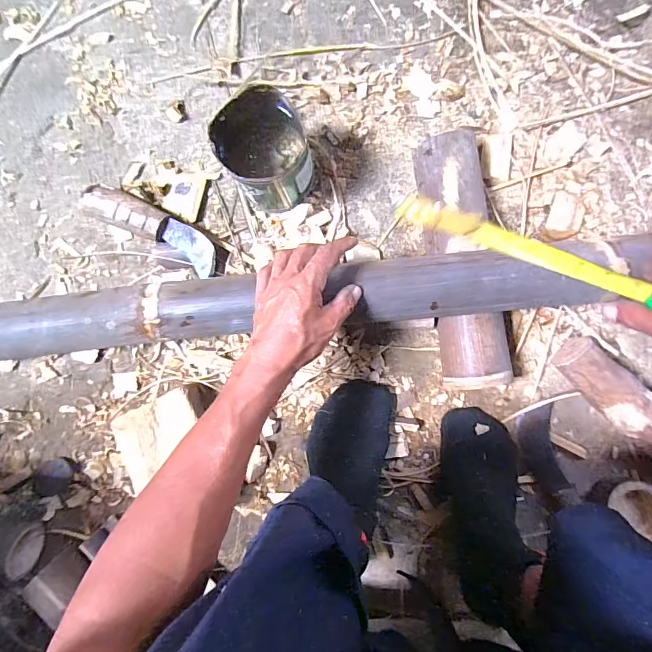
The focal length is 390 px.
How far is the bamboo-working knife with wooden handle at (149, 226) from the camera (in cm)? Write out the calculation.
Opposite edges: (83, 192), (216, 263)
True span ≈ 19.9 cm
Span in pixels = √((216 − 83)² + (263 − 192)²) = 151 px
Depth = focal length × true span ÷ span in pixels = 390 × 19.9 ÷ 151 = 51.4 cm
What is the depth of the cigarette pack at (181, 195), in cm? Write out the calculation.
Opposite edges: (197, 174), (180, 219)
True span ≈ 6.5 cm
Span in pixels = √((197 − 180)² + (219 − 174)²) = 48 px
Depth = focal length × true span ÷ span in pixels = 390 × 6.5 ÷ 48 = 52.8 cm
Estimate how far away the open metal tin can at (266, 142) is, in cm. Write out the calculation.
Opposite edges: (228, 101), (302, 200)
True span ≈ 14.7 cm
Span in pixels = √((302 − 228)² + (200 − 101)²) = 124 px
Depth = focal length × true span ÷ span in pixels = 390 × 14.7 ÷ 124 = 46.2 cm
